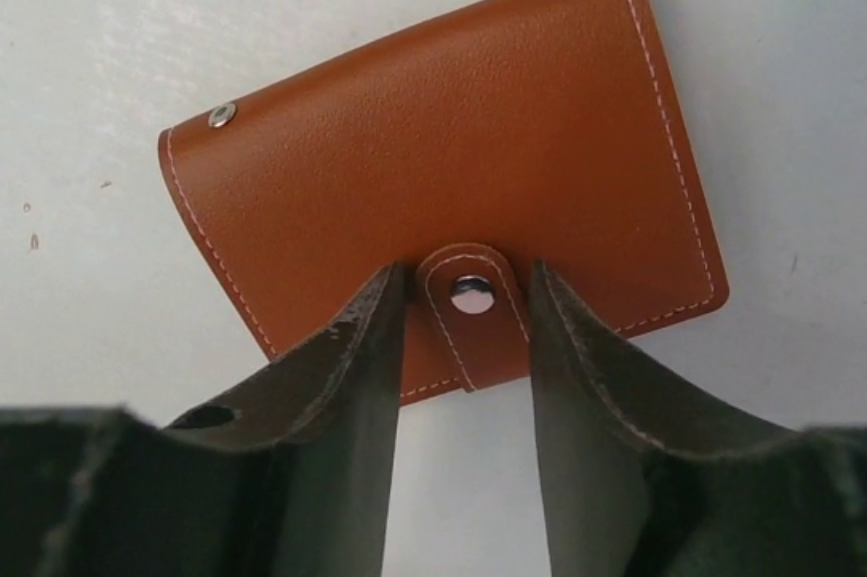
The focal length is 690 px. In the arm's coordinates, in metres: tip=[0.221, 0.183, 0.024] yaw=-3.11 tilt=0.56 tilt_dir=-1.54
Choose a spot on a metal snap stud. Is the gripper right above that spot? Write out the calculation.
Metal snap stud: at (474, 294)
Going straight down, the gripper lands at: (465, 278)
Error right in the picture ≈ 0.002 m
Error up in the picture ≈ -0.001 m
Picture right, in the arm's axes = (cos(yaw), sin(yaw)) = (cos(-3.11), sin(-3.11)) = (-1.000, -0.032)
Picture up, in the arm's axes = (-sin(yaw), cos(yaw)) = (0.032, -1.000)
Move = error right * picture right + error up * picture up = 0.002 * (-1.000, -0.032) + (-0.001) * (0.032, -1.000) = (-0.002, 0.001) m
Goal = tip + move = (0.221, 0.183) + (-0.002, 0.001) = (0.219, 0.184) m
Length of the move = sqrt((-0.002)^2 + 0.001^2) = 0.002 m
Lined up (within 0.02 m)? 0.002 < 0.02, so yes
